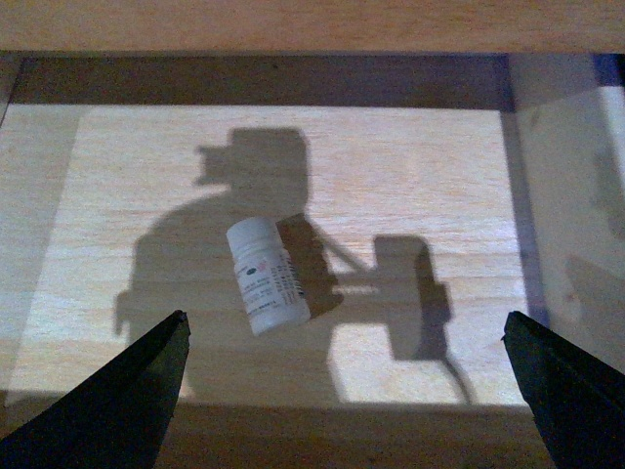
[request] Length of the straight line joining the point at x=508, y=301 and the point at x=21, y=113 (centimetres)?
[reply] ~32.3 centimetres
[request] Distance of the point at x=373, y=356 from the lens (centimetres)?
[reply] ~19.8 centimetres
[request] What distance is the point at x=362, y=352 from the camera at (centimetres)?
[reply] ~19.9 centimetres
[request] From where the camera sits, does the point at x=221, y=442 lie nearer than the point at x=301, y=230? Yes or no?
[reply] yes
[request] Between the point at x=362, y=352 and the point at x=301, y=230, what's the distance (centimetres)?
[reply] ~7.4 centimetres
